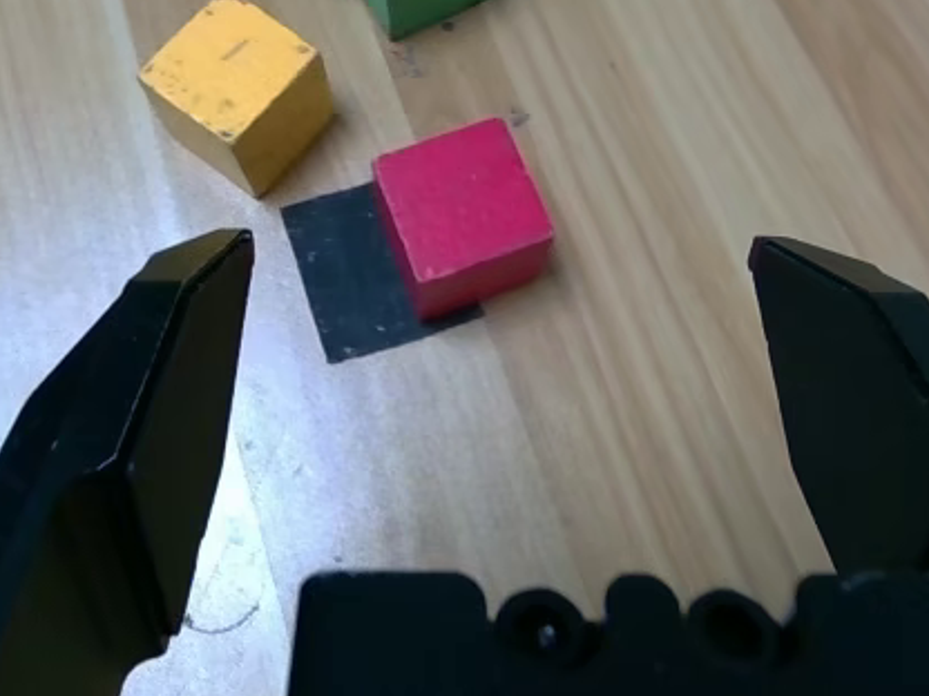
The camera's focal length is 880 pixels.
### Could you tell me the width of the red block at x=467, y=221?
4.2 centimeters

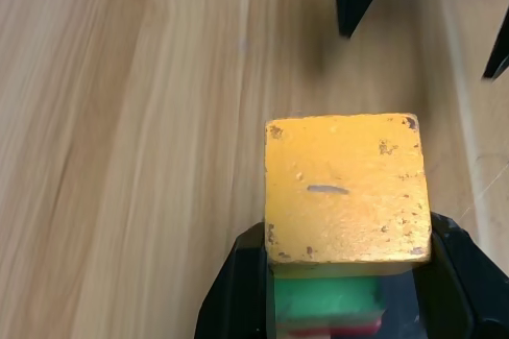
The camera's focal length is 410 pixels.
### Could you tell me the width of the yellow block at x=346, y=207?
4.3 centimeters

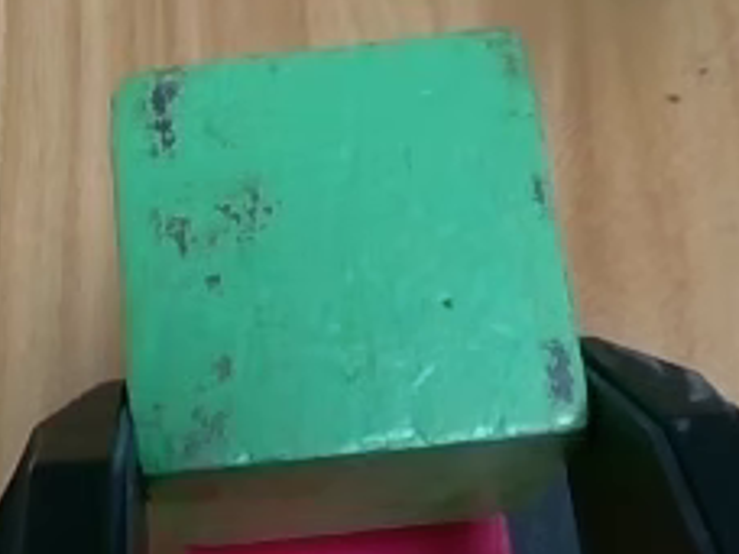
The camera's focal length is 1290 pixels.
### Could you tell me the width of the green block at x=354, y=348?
4.0 centimeters

